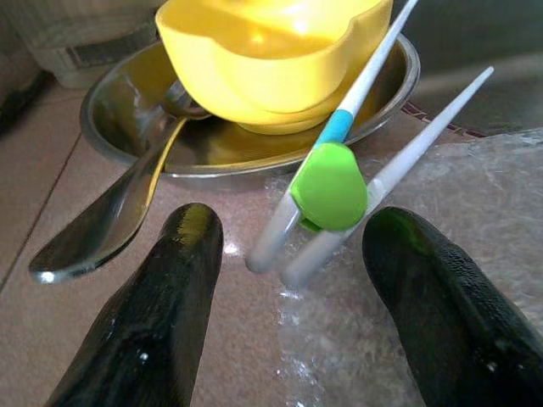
(1) Where along the depth axis is the metal spoon @ (109, 224), counting from the camera? Round it.
Solution: Around 0.09 metres.
(2) So how far away from us is the training chopsticks @ (338, 182) in this picture? Round it.
Solution: Around 0.10 metres.
(3) The metal dish @ (254, 147) is how far from the camera? Round it.
Solution: Around 0.17 metres.
(4) Say how far the metal spoon @ (109, 224) is from the training chopsticks @ (338, 182). Round it.
Solution: Around 0.07 metres.
(5) Estimate the distance from the camera to the spot at (501, 298). Round it.
Solution: Around 0.06 metres.
(6) How far from the camera would you say the spot at (307, 167) is? Round it.
Solution: Around 0.10 metres.
(7) camera to the spot at (530, 195) longer than camera to the spot at (394, 222)?
Solution: Yes.
(8) Compare the spot at (144, 157) with the spot at (273, 330): which one is closer to the camera?
Solution: The spot at (273, 330).
